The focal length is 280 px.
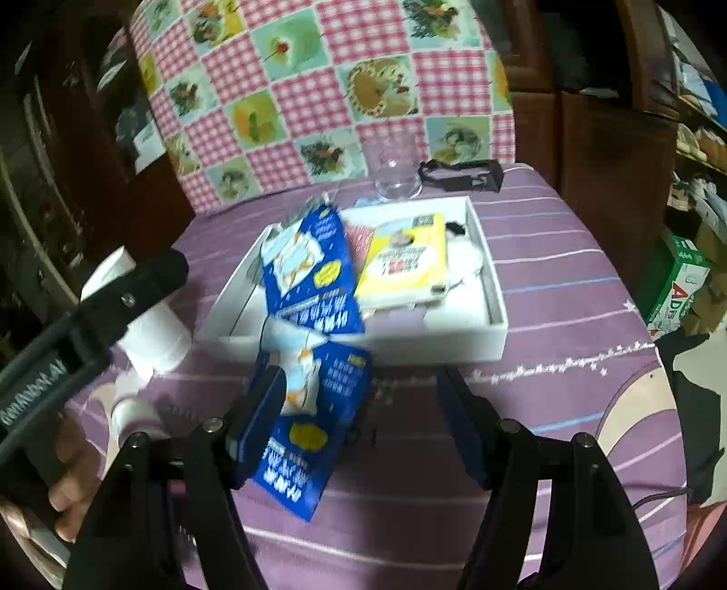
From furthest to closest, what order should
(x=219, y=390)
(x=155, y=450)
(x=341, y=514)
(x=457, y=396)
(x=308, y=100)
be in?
(x=308, y=100)
(x=219, y=390)
(x=341, y=514)
(x=457, y=396)
(x=155, y=450)

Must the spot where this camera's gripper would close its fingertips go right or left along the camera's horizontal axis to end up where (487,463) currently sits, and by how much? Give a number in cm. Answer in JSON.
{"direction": "right", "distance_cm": 3.4}

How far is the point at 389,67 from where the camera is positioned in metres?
0.325

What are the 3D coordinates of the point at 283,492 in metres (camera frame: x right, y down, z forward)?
(-0.050, 0.126, 0.146)

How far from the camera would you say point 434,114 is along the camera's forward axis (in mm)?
388

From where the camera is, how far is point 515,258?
25.3 cm

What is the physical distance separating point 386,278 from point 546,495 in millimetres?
186

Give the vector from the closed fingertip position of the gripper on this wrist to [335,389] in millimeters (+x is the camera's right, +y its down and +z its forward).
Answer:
(-16, 18, 33)

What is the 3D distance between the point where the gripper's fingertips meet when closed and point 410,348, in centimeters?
6.4

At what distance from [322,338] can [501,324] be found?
11.8cm

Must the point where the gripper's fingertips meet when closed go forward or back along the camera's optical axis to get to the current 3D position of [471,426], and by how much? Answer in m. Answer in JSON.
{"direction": "back", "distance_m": 0.054}

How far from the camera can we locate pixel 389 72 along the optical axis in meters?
0.333

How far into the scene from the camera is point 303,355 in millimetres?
181

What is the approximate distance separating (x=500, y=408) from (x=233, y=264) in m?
0.400

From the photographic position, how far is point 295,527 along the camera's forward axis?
132mm

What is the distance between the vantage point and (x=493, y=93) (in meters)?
0.333

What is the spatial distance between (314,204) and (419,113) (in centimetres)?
30.3

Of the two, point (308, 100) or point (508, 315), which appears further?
point (308, 100)

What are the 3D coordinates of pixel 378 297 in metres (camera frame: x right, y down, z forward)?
(0.013, -0.001, 0.200)

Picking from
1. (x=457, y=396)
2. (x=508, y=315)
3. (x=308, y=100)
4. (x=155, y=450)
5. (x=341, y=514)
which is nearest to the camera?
(x=155, y=450)

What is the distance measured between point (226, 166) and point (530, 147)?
640 mm

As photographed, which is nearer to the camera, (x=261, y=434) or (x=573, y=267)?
(x=261, y=434)

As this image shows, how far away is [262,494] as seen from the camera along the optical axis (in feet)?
0.501

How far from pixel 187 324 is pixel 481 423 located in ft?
1.213

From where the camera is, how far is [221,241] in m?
0.491

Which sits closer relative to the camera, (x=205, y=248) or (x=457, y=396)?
(x=457, y=396)

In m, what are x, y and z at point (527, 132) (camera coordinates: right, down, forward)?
(0.314, -0.314, 0.384)
